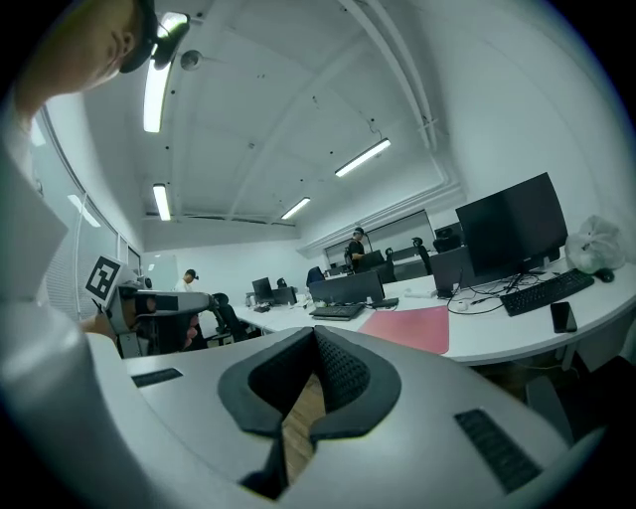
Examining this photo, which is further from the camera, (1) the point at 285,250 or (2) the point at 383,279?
(1) the point at 285,250

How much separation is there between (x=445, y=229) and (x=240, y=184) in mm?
4398

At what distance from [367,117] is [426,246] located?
10.444 feet

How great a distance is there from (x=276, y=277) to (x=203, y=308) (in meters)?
4.854

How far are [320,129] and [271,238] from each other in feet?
12.507

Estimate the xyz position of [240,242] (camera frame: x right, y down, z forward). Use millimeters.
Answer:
(-2380, -315, 4428)

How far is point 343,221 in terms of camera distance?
4598mm

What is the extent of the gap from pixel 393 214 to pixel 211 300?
13.308 ft

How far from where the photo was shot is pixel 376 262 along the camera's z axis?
1.781 meters

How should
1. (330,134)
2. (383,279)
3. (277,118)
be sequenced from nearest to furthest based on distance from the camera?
(383,279)
(277,118)
(330,134)

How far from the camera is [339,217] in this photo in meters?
4.679

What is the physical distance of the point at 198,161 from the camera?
2167 millimetres

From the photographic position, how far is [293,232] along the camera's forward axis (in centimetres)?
599.3

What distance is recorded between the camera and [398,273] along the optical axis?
147.37 inches

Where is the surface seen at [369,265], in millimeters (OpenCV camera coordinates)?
(675, 178, 1855)

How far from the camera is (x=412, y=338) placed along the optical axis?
19.84 inches

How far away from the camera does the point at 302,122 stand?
2075 millimetres

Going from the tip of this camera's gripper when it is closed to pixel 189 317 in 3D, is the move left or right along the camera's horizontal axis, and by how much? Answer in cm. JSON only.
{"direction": "left", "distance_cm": 16.9}

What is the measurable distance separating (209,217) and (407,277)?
5994 millimetres

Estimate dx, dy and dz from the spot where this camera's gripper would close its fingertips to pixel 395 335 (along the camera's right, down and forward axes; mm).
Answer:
(359, 322, 471)

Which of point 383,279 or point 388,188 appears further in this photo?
point 388,188

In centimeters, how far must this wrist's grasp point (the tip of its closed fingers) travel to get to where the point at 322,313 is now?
107.6

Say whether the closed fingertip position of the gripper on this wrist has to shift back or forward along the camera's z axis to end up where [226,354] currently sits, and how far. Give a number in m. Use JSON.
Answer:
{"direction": "back", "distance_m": 0.047}

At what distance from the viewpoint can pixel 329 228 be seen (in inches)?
197.13

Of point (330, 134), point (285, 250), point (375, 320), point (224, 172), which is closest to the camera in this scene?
point (375, 320)

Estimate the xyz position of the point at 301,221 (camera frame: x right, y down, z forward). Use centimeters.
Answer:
(-60.1, -124.6, 594.2)

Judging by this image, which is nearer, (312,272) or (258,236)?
(312,272)
